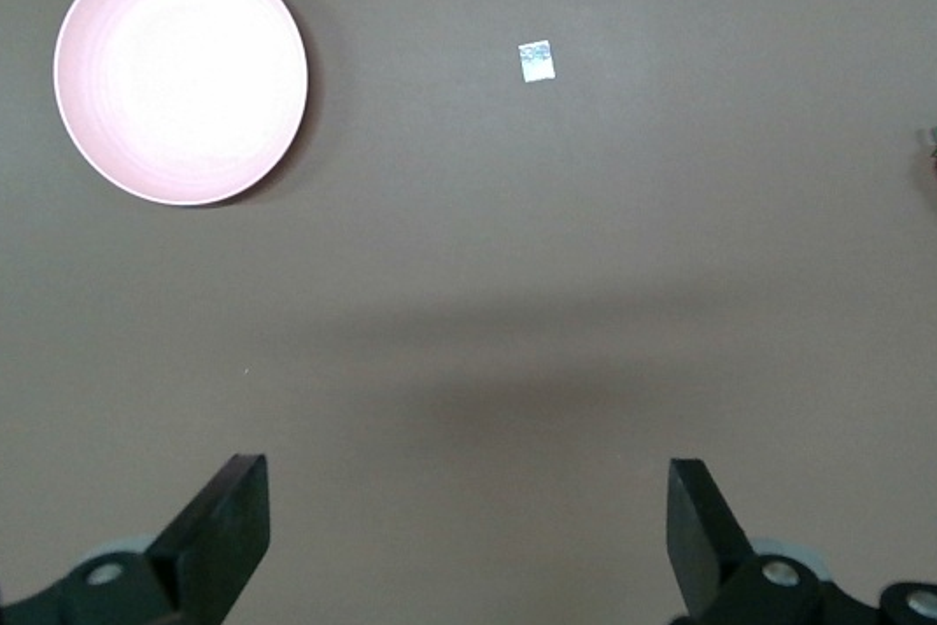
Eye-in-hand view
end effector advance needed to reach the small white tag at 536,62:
39.2cm
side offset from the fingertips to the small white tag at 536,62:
2.8cm to the right
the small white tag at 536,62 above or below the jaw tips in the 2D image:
above
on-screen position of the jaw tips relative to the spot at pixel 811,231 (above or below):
below
